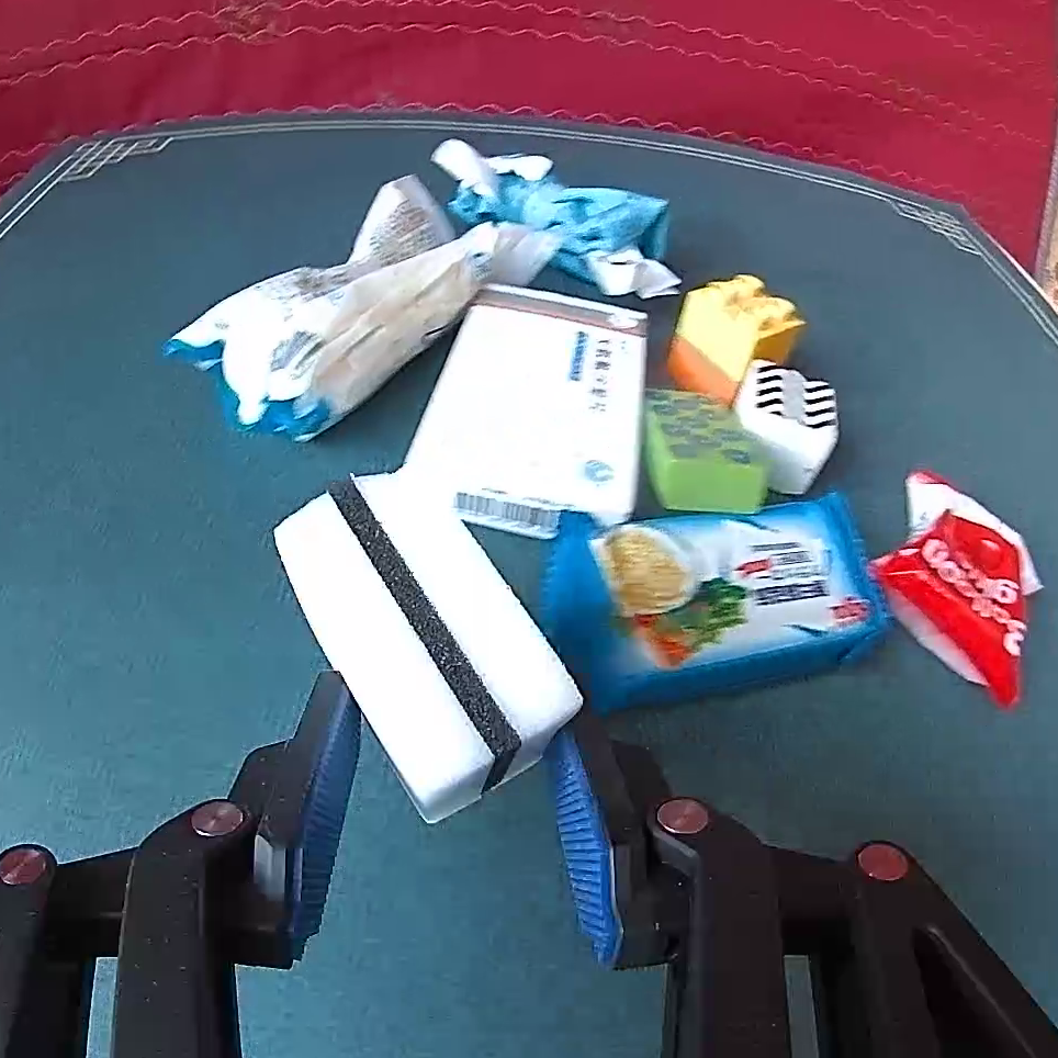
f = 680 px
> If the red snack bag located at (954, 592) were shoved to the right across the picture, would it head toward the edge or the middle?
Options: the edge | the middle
the edge
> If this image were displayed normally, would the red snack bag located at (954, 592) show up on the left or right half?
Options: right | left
right
